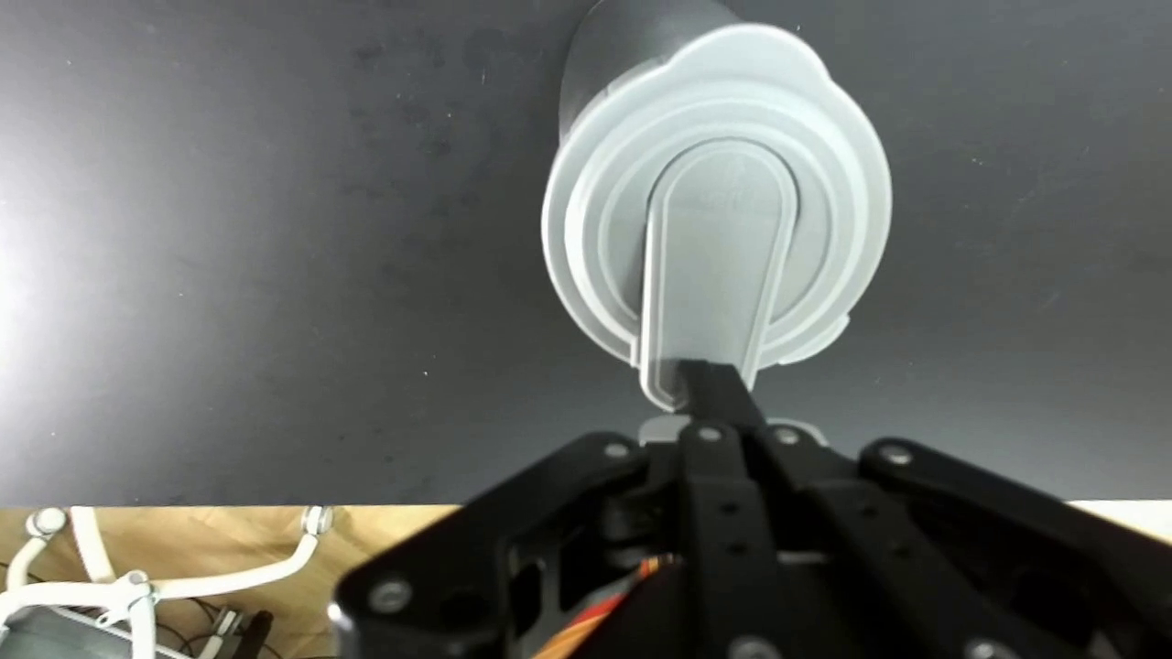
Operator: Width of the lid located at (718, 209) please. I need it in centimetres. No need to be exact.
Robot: 9
